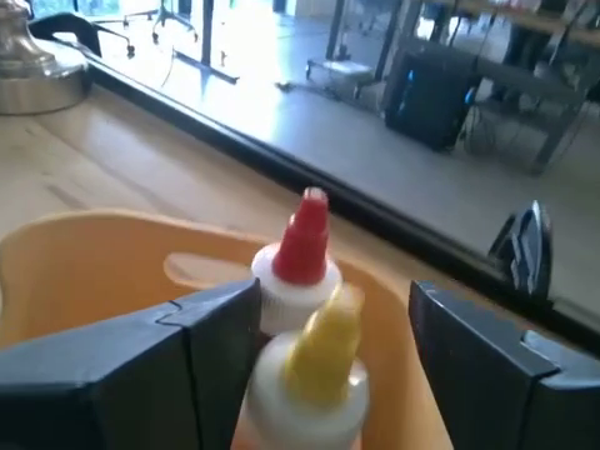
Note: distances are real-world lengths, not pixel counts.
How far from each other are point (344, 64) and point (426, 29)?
2.142 ft

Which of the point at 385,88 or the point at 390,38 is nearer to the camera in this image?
the point at 385,88

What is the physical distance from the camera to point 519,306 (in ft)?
0.853

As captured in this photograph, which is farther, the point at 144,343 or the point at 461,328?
the point at 461,328

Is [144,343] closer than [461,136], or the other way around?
[144,343]

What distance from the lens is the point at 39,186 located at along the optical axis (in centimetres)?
29.0

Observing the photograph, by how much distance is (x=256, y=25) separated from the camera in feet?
13.315

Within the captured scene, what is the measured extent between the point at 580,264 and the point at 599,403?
2194 millimetres

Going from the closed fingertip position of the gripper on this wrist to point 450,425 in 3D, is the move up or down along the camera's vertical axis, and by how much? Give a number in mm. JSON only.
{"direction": "down", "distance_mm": 24}

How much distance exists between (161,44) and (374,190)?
7.682 ft

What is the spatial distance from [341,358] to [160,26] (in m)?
3.946

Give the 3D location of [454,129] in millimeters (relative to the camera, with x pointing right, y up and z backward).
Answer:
(981, 607, -2565)

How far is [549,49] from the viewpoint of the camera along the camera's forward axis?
2.585 m

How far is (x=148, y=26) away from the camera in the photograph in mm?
3419

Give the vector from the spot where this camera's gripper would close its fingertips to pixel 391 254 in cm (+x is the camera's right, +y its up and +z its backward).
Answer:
(5.5, -0.3, -18.4)

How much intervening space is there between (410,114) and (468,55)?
0.472m

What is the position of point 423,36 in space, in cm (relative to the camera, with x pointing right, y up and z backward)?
(84.2, 128.4, -275.2)

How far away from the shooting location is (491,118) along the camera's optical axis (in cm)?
289.2

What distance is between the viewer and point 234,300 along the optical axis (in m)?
0.084

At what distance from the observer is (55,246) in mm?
145

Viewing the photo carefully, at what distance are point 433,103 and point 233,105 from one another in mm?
1279

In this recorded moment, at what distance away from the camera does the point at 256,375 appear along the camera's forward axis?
3.69 inches

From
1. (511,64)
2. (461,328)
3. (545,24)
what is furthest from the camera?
(511,64)

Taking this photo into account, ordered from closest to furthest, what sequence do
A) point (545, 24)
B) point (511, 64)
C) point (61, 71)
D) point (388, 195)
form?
1. point (61, 71)
2. point (388, 195)
3. point (545, 24)
4. point (511, 64)

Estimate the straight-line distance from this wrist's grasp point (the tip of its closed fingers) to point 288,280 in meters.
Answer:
0.015

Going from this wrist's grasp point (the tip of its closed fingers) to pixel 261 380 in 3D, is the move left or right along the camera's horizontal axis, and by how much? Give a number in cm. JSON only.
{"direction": "left", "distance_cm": 2.0}

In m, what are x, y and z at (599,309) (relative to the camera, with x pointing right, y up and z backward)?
(1.203, -0.340, -1.607)
